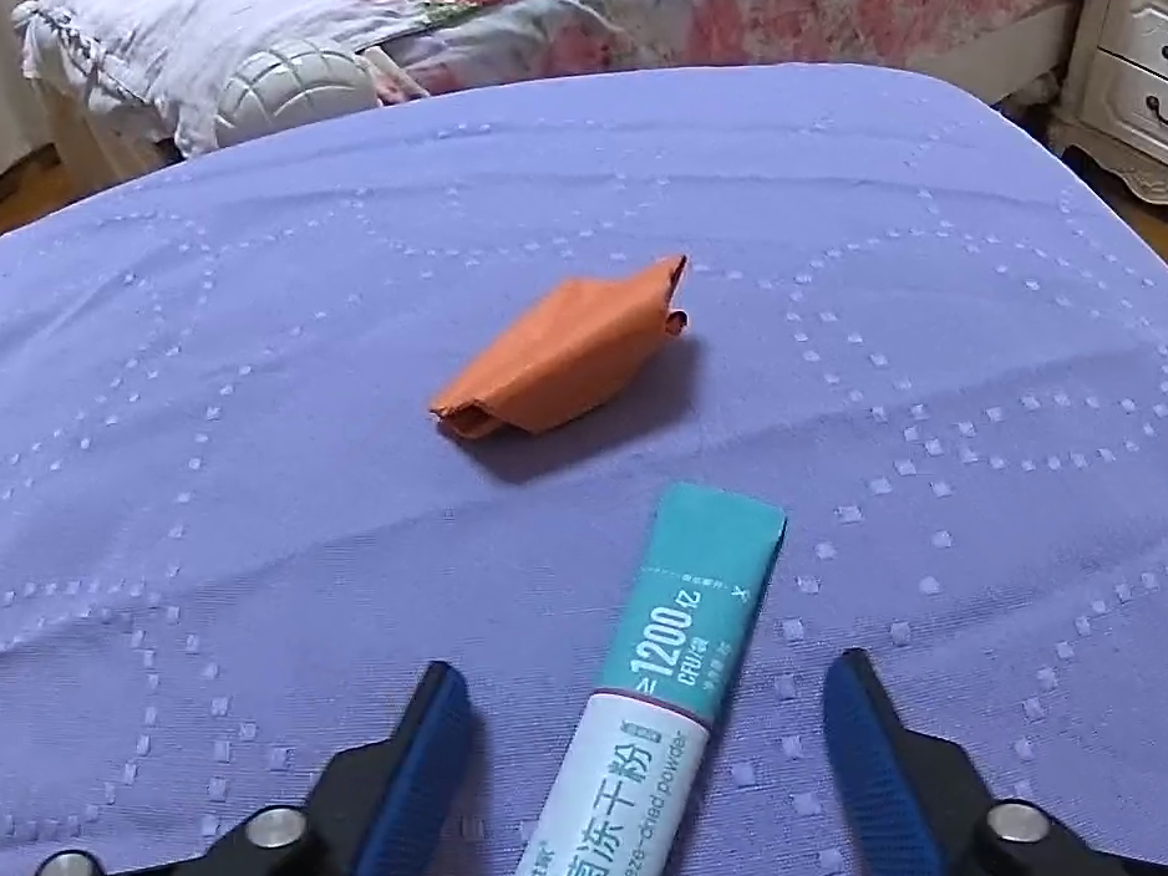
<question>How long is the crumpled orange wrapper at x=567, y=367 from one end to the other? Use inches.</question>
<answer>2.4 inches</answer>
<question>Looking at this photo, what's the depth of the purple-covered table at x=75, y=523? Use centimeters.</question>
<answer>14.6 centimeters</answer>
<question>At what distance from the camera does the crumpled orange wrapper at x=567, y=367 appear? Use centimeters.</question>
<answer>14.8 centimeters</answer>
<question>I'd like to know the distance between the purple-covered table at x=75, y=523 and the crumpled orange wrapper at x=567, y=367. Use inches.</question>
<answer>4.9 inches</answer>
